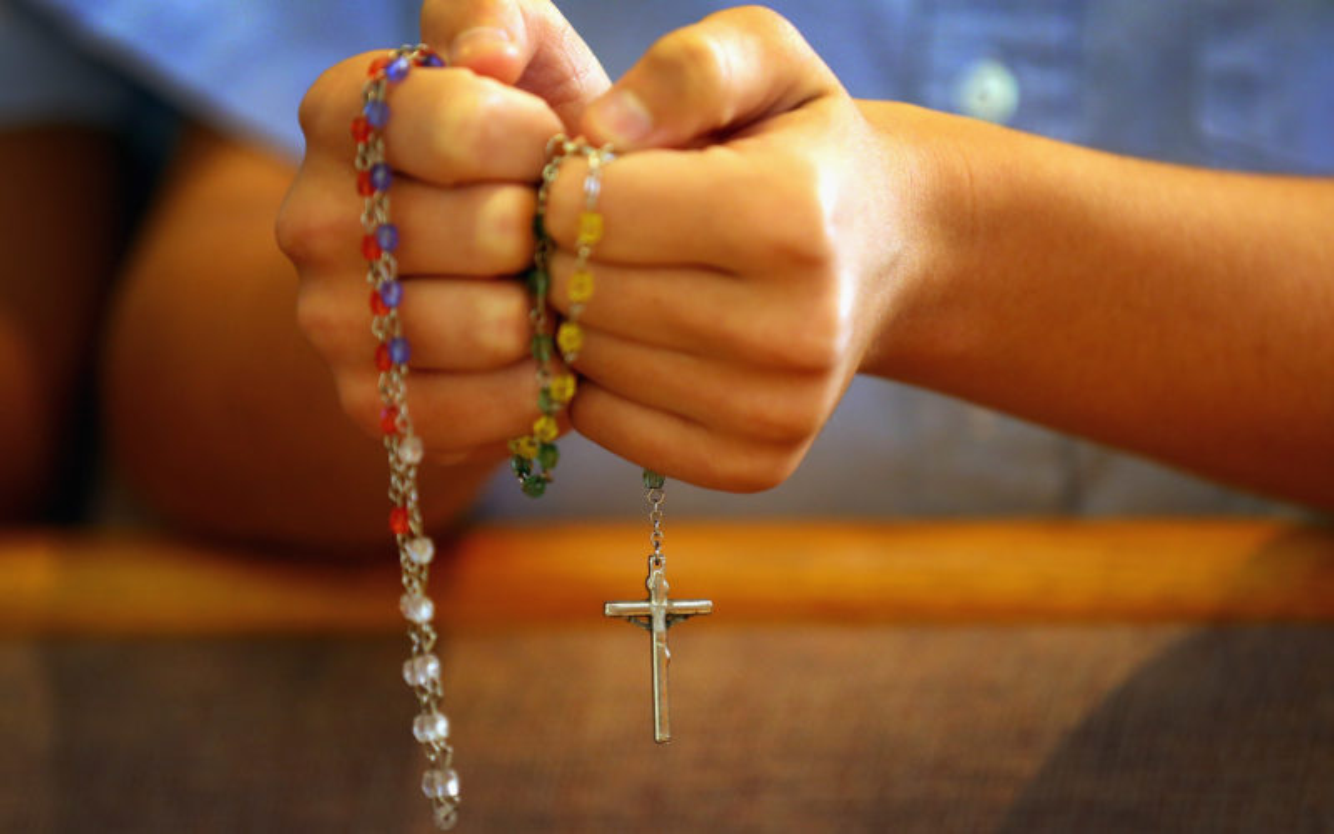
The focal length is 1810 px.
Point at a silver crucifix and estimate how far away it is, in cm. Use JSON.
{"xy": [659, 626], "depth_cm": 38.2}
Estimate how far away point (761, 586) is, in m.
0.504
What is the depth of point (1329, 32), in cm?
55.8
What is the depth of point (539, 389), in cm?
35.8
